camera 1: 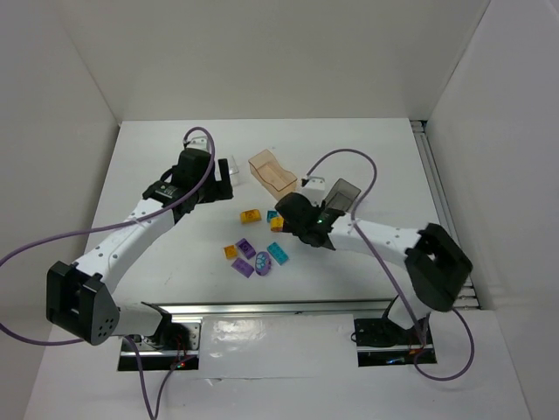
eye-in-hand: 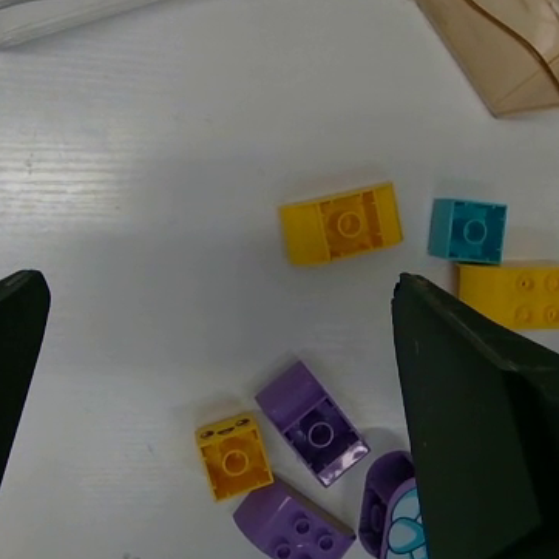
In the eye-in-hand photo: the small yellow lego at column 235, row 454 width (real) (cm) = 3.2
